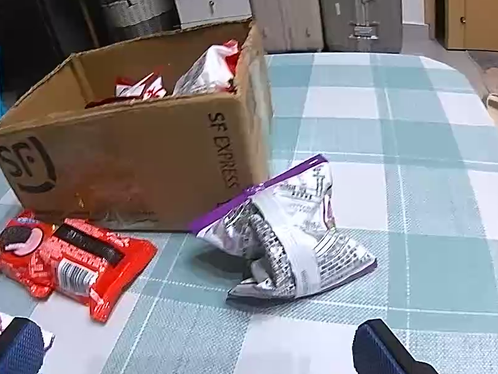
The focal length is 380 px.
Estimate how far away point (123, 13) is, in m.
1.779
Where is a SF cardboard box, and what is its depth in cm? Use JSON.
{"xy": [131, 163], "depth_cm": 25.8}
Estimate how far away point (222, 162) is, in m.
0.238
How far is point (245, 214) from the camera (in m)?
0.222
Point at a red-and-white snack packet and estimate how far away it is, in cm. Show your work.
Position in the image: (89, 263)
Opposite edges: (68, 295), (109, 230)
Size in the image = sqrt((109 - 68)^2 + (295 - 230)^2) = 77 px
Actual size: about 5.6 cm
Depth = focal length * actual size / size in the image = 380 * 5.6 / 77 = 27.6 cm
